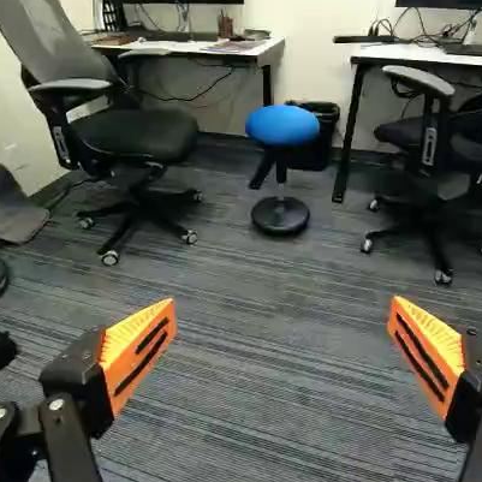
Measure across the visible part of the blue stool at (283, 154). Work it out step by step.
Real span ≈ 60.3 cm
Opposite edges: (283, 105), (283, 234)
Span in the image = 234 − 105 = 129 px
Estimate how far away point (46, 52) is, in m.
1.03
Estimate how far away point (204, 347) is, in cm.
106.0
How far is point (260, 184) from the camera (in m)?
1.93
